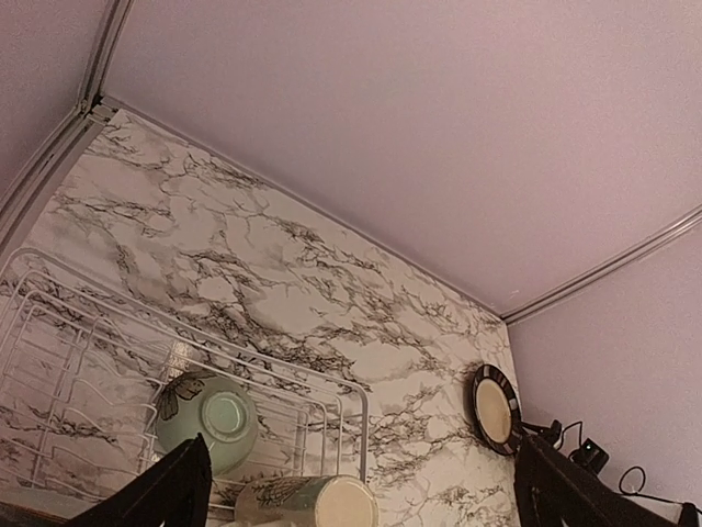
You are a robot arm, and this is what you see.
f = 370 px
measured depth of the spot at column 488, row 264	87 cm
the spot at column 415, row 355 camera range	70 cm
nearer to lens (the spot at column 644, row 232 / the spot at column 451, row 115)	the spot at column 451, row 115
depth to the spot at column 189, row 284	45 cm
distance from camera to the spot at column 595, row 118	53 cm
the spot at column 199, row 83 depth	50 cm
